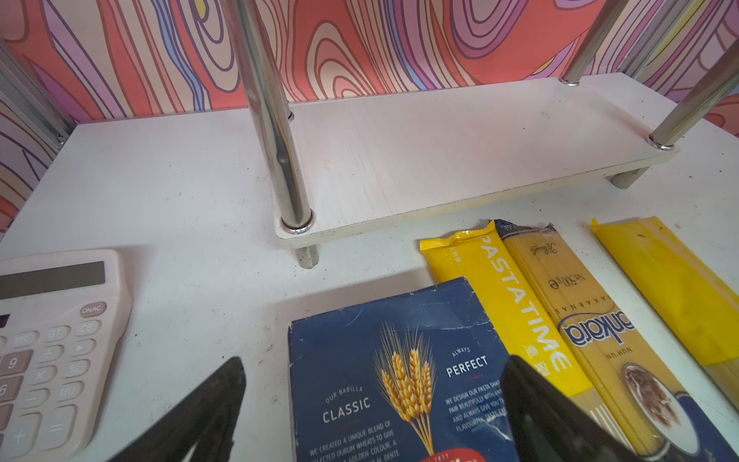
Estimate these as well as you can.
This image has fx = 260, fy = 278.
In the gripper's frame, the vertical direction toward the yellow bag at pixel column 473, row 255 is down.
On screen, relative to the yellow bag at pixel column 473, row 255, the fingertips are lower.
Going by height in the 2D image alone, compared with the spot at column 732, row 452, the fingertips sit higher.
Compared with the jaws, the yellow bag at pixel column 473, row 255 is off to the right.
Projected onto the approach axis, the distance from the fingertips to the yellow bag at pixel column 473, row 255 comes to 16.1 cm.
